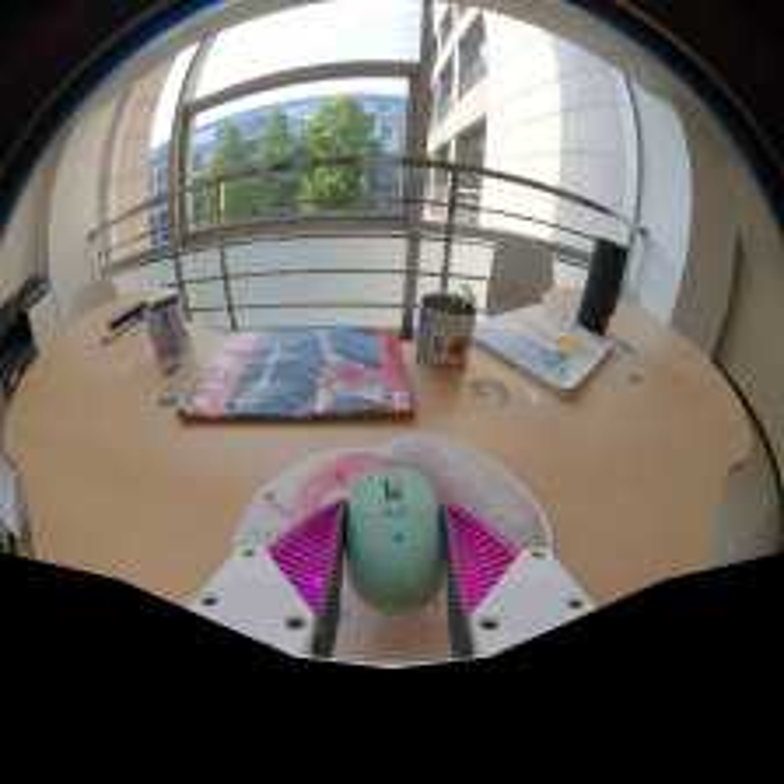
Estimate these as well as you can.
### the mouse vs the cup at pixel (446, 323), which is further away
The cup

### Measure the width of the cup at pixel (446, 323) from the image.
6.5 cm

